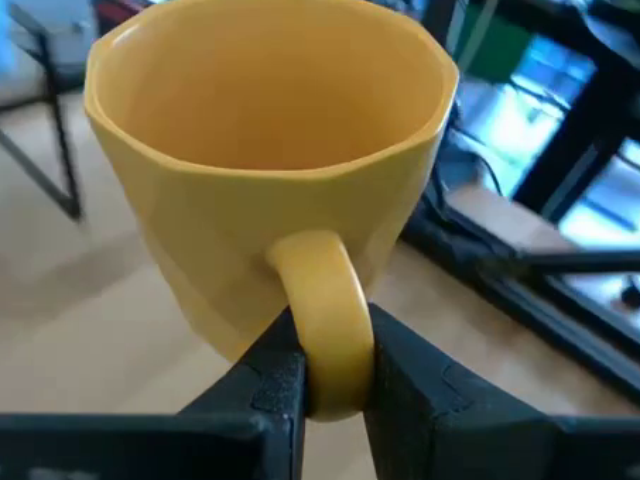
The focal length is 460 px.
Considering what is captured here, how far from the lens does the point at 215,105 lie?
0.144m

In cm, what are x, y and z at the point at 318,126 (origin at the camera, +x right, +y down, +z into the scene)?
(-0.1, -3.8, 15.3)

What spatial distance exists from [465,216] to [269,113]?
0.407m

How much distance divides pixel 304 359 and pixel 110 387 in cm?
29.7

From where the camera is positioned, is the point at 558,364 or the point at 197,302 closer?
the point at 197,302

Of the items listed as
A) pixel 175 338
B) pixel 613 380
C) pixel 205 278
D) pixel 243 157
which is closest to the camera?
pixel 205 278

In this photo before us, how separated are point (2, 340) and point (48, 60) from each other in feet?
0.684

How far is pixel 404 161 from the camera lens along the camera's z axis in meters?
0.095

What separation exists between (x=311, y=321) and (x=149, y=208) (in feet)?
0.140

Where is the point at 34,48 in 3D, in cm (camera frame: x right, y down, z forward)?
(-20.0, -13.5, 30.5)

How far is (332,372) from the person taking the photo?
0.083 meters

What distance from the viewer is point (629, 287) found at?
19.99 inches

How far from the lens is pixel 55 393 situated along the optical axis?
30.6 centimetres

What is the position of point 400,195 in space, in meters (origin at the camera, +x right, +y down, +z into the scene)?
(0.017, -0.010, 0.102)

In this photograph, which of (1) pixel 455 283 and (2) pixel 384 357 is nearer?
(2) pixel 384 357

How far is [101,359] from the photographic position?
1.086 feet

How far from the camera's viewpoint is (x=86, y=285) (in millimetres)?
371

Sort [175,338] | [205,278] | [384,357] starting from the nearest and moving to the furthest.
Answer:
[384,357]
[205,278]
[175,338]

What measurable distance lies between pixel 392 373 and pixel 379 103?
8.8 cm

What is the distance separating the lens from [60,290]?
0.362 metres

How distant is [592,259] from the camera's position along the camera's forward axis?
38.9 cm

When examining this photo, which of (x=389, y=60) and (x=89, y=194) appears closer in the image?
(x=389, y=60)

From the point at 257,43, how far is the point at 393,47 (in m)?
0.041
